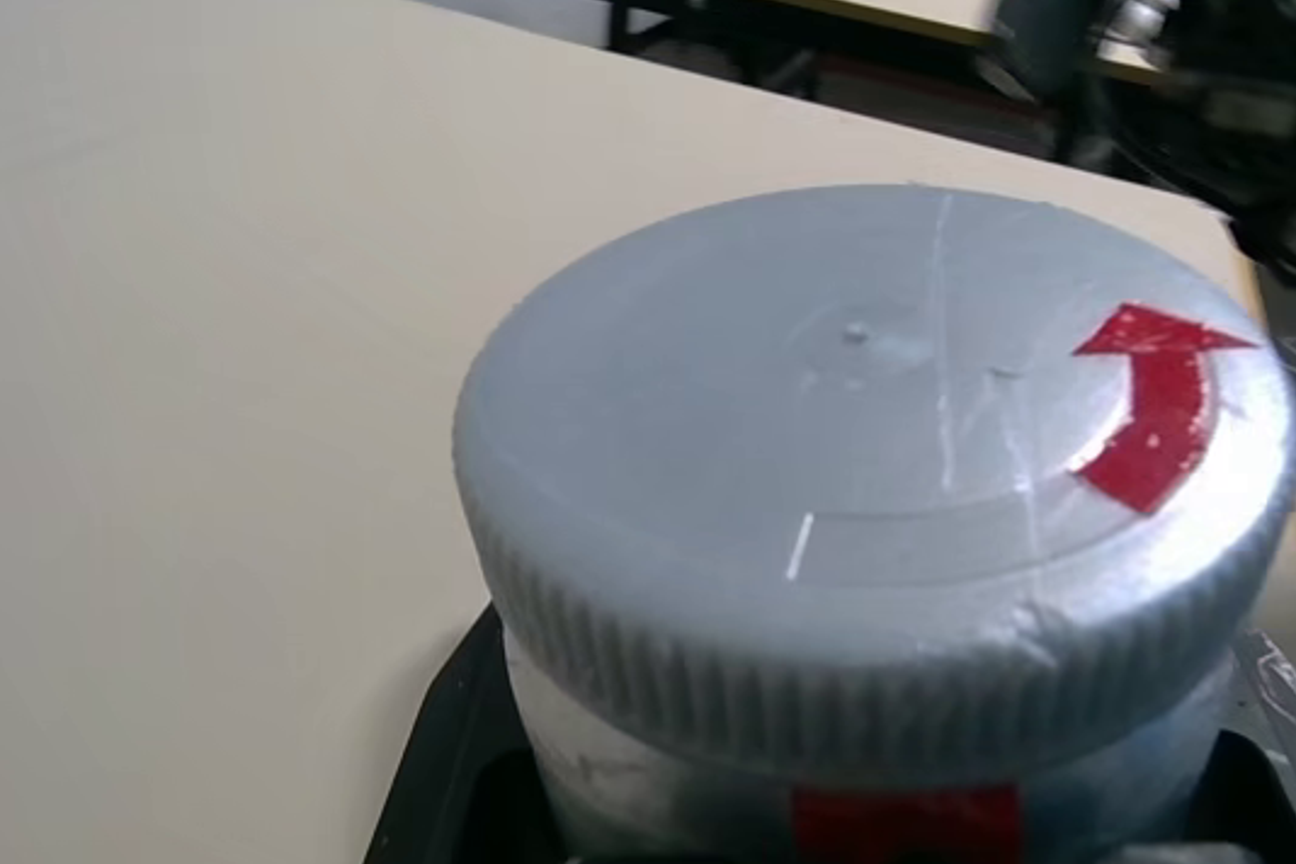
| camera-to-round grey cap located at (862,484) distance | 63 mm |
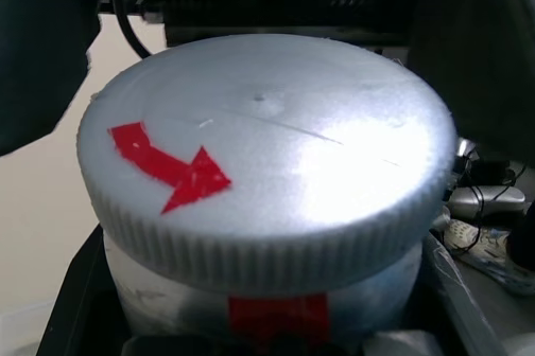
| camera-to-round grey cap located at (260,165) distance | 61 mm |
